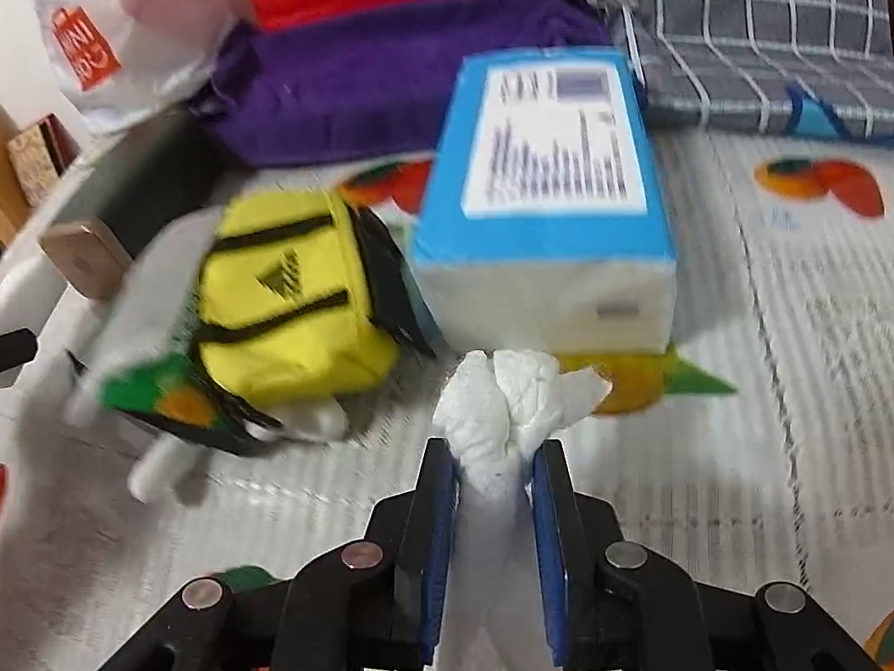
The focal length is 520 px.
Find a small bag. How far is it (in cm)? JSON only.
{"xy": [302, 298], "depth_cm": 18.8}
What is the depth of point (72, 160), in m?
0.696
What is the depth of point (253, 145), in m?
0.314
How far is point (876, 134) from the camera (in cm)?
25.6
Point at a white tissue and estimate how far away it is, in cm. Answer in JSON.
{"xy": [494, 413], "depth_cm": 11.3}
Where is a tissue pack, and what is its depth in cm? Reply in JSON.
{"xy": [542, 241], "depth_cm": 16.6}
